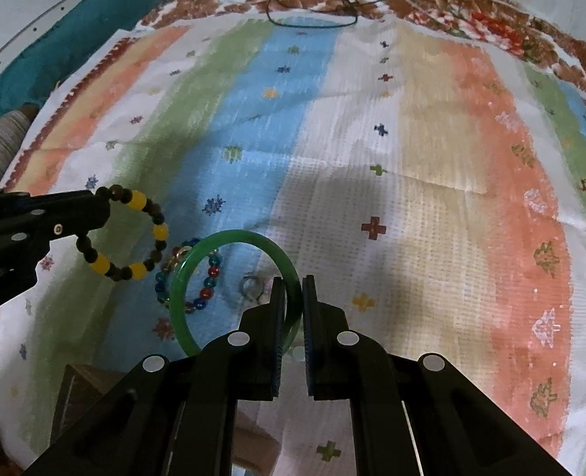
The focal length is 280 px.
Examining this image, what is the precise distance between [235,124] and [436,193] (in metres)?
0.22

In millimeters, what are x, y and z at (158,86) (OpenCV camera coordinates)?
(-215, -235, 349)

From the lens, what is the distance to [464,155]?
0.781ft

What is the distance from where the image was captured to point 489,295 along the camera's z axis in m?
0.18

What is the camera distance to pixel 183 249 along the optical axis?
22.1 cm

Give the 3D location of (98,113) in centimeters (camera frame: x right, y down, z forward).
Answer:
(-33.5, -20.6, 34.5)

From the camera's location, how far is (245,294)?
202 millimetres

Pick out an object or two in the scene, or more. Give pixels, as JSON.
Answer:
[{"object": "green bangle", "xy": [227, 238]}, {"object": "beaded bracelet", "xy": [129, 238]}, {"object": "small ring", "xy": [250, 287]}, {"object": "multicoloured bead bracelet", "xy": [209, 282]}]

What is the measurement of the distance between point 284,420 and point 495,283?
197 mm

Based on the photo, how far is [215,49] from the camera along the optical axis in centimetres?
38.1

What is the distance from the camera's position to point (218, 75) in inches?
13.36

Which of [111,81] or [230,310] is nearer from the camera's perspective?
[230,310]

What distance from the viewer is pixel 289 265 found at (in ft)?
0.41

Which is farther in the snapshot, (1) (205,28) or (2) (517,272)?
(1) (205,28)

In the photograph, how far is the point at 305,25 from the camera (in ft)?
1.31

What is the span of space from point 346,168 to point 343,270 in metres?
0.10

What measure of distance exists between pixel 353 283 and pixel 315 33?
1.397 ft
